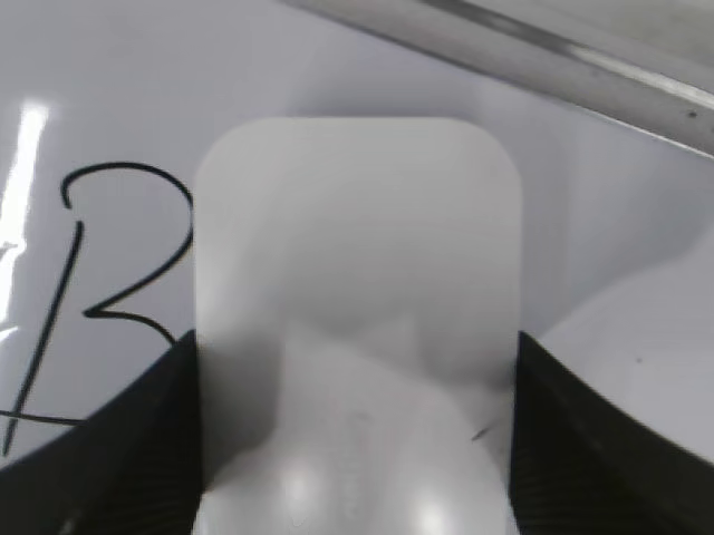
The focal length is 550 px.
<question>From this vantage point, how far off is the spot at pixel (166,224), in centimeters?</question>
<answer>roughly 12.7cm</answer>
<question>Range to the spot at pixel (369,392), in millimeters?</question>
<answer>roughly 105mm</answer>
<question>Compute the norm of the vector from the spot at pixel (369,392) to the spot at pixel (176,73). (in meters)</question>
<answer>roughly 0.079m</answer>
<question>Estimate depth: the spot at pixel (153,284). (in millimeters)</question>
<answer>roughly 131mm</answer>
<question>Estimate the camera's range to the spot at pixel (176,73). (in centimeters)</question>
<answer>roughly 11.9cm</answer>
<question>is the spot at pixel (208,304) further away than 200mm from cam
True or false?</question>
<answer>false</answer>
